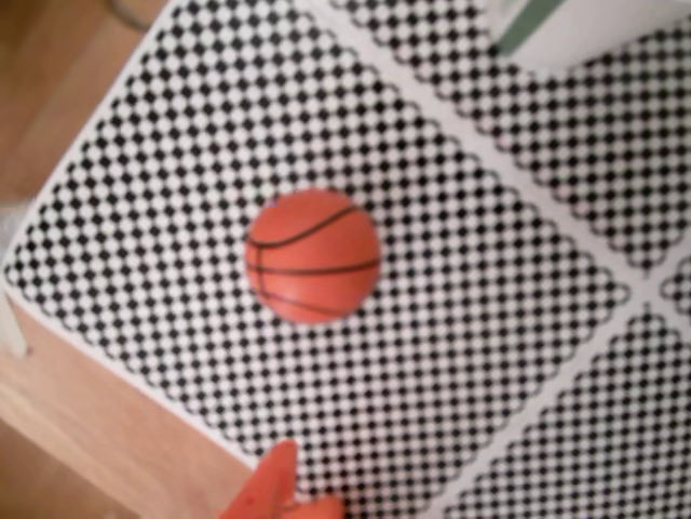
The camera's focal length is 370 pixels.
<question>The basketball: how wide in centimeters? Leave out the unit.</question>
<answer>5.6</answer>
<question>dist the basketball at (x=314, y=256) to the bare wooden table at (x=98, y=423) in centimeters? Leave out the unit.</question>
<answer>18.3</answer>
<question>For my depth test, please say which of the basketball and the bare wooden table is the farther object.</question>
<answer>bare wooden table</answer>
